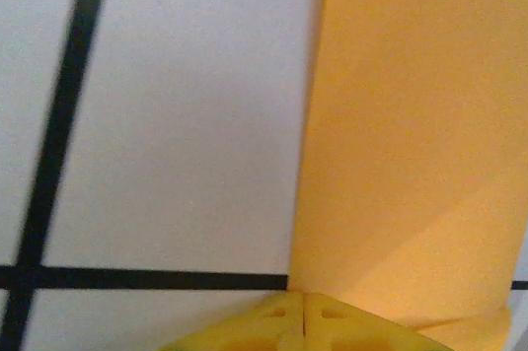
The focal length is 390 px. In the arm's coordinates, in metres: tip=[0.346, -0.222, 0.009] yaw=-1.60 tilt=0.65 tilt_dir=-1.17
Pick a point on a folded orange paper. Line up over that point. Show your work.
Folded orange paper: at (433, 149)
Where the gripper would land: (299, 311)
Offset right in the picture ≈ 0.043 m
Offset up in the picture ≈ 0.036 m
Picture right, in the arm's axes = (cos(yaw), sin(yaw)) = (cos(-1.60), sin(-1.60)) = (-0.029, -1.000)
Picture up, in the arm's axes = (-sin(yaw), cos(yaw)) = (1.000, -0.029)
Move = offset right · picture right + offset up · picture up = 0.043 · (-0.029, -1.000) + 0.036 · (1.000, -0.029) = (0.035, -0.044) m
New position = tip + move = (0.346, -0.222) + (0.035, -0.044) = (0.381, -0.266) m
Length of the move = √(0.035² + (-0.044)²) = 0.056 m
Lined up before moving (within 0.02 m)? 0.056 ≥ 0.02, so no
